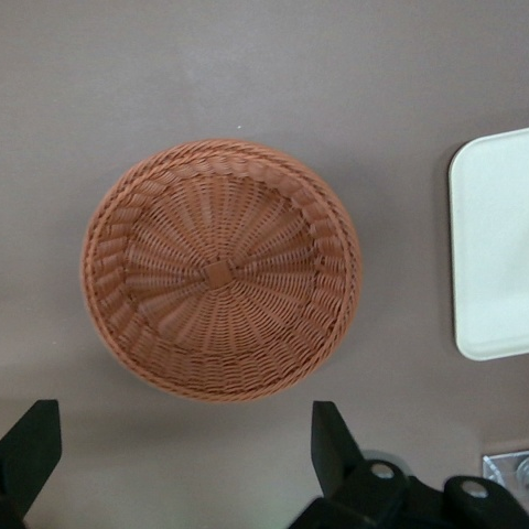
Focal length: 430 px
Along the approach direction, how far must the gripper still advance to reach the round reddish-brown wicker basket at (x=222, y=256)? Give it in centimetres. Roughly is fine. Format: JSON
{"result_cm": 33}
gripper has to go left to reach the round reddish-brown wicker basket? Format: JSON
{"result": false}
